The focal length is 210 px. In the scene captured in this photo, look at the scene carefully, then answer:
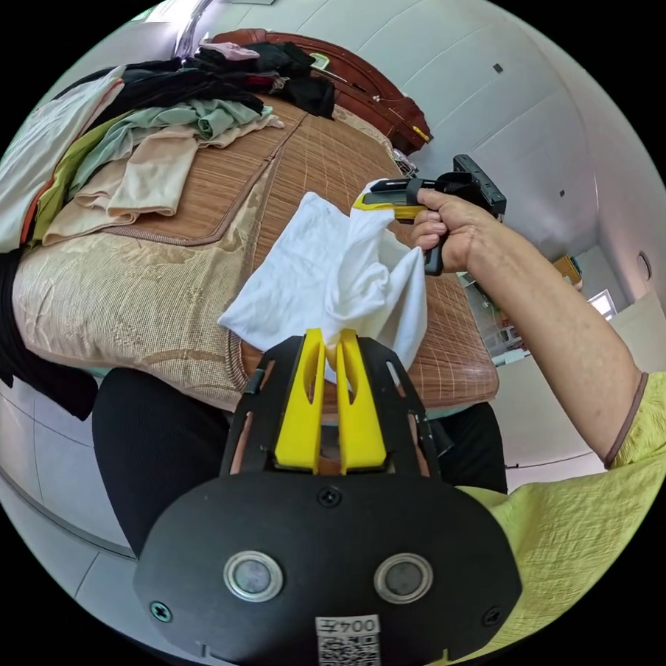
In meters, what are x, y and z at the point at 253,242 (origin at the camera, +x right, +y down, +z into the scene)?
(-0.126, -0.144, 0.300)

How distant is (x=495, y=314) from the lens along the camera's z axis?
320.9 centimetres

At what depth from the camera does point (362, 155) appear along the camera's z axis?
2.975 ft

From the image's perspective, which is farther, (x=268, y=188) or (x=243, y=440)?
(x=268, y=188)

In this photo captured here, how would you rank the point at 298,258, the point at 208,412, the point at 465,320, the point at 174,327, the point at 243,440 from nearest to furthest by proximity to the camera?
the point at 243,440 → the point at 174,327 → the point at 208,412 → the point at 298,258 → the point at 465,320

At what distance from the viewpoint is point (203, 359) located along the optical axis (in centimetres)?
17.7

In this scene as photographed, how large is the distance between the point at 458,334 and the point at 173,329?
26.37 inches

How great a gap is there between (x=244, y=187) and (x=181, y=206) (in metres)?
0.144

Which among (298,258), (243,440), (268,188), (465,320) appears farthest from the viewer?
(465,320)

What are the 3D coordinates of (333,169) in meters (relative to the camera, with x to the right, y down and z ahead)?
(0.004, -0.576, 0.604)

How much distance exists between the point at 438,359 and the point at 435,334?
90mm

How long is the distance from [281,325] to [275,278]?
69 millimetres

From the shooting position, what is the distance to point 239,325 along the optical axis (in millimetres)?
195

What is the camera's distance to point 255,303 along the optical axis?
217 millimetres

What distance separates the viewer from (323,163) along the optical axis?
0.583 m

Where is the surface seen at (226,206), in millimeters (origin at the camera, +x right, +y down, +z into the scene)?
(-185, -222, 298)

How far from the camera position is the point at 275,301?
23.6 centimetres

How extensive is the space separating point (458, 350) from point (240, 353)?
1.728ft

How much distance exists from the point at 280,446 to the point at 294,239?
0.336 metres

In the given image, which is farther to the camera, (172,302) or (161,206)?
(161,206)

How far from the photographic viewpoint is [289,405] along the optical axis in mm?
76

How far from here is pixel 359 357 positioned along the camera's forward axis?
0.335 ft
